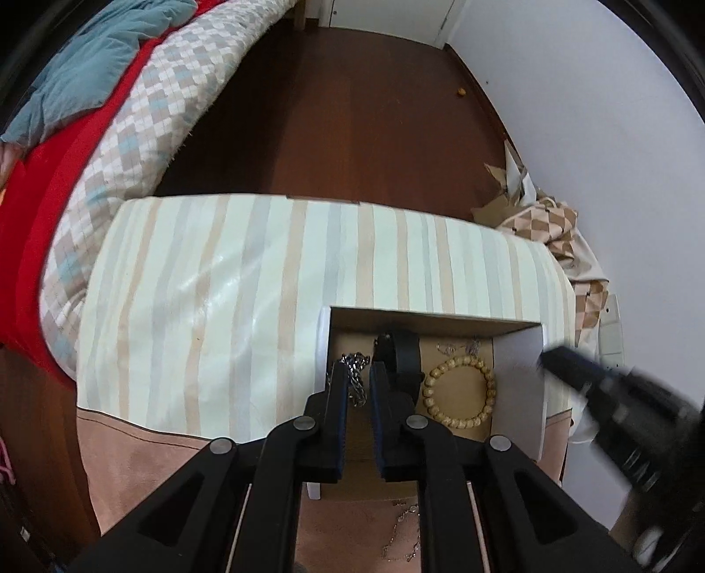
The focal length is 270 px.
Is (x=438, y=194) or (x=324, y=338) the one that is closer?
(x=324, y=338)

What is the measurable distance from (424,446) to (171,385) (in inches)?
8.29

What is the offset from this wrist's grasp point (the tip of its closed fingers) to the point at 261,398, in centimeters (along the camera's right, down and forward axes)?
(-7.4, 4.4, 6.5)

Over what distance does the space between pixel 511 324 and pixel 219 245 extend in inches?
10.14

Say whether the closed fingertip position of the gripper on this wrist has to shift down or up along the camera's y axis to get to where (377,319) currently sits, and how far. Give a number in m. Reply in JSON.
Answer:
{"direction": "up", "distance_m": 0.021}

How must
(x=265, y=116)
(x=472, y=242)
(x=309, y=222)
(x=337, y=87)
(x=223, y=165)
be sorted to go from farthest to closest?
(x=337, y=87)
(x=265, y=116)
(x=223, y=165)
(x=472, y=242)
(x=309, y=222)

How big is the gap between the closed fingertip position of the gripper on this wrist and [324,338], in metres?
0.03

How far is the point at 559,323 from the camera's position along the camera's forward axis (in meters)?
0.26

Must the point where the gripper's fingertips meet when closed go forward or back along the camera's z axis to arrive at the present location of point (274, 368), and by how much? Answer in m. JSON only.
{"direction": "forward", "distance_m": 0.073}

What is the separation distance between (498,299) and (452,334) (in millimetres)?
80

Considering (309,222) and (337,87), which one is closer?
(309,222)

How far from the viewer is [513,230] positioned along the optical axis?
581mm

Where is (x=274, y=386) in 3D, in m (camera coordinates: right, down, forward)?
(-0.064, 0.069, 0.200)

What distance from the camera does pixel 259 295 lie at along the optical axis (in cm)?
21.5

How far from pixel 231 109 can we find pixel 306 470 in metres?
1.18

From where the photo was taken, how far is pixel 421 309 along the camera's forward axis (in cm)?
24.0

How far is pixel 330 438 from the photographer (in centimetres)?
7.5

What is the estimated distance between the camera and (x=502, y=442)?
0.208ft

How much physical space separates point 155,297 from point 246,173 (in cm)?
67.5

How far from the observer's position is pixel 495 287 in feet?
0.86

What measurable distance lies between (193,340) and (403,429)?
191 mm

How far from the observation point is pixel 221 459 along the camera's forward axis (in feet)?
0.19

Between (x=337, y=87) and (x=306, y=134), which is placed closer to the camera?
(x=306, y=134)

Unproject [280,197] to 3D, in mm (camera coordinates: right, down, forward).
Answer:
(-73, -99, 243)

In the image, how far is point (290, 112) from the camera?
32.61 inches

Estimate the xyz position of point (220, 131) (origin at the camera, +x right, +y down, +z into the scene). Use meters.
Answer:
(-0.487, -0.608, 0.752)

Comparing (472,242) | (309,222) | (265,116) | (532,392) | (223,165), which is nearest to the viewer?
(532,392)
